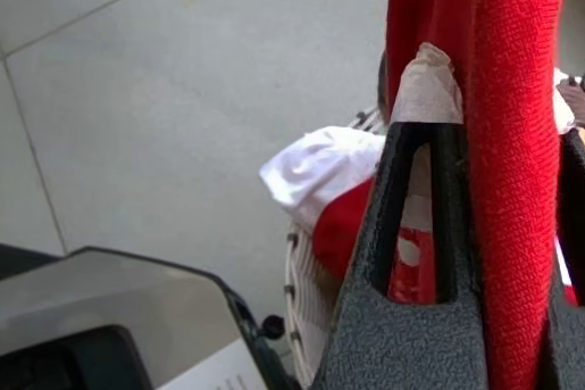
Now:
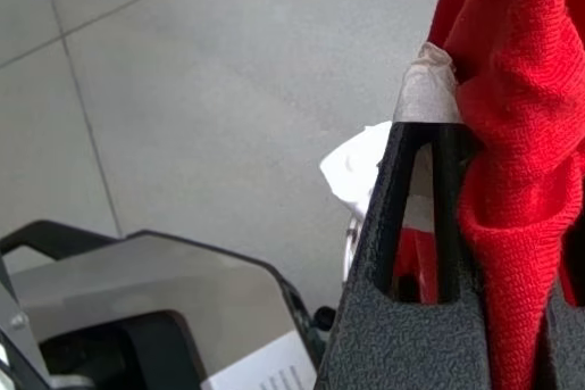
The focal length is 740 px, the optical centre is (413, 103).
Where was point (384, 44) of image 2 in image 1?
[329, 56]
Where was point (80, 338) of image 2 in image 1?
[24, 357]
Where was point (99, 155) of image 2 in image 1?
[43, 176]
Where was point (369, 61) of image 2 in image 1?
[314, 73]
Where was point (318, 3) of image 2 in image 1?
[262, 18]
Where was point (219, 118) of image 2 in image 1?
[165, 135]
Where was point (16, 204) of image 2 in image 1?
out of view
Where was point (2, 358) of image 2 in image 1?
out of view
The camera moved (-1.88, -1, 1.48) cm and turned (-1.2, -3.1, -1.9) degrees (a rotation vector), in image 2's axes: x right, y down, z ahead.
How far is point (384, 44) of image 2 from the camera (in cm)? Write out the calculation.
Same point in image 1: (329, 56)
Lens distortion: small
Corrected for the turn = (329, 56) rotated by (1.2, 3.1, 1.9) degrees = (371, 39)
Shift in x = 371 - 384 = -13 px
Pixels from centre = 371 - 413 = -42 px
Depth = (focal length × move right - pixels from centre × move ahead) / shift = (740 × (-1.88) - (-42) × 1.48) / (-13) = (-1391.2 - (-62.16)) / (-13) = -1329.04 / (-13) = 102.2 cm
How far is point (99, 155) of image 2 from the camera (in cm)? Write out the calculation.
Same point in image 1: (43, 176)
Lens distortion: small
Corrected for the turn = (43, 176) rotated by (1.2, 3.1, 1.9) degrees = (90, 147)
Shift in x = 90 - 99 = -9 px, too small to triangulate
Depth ≈ 103.9 cm
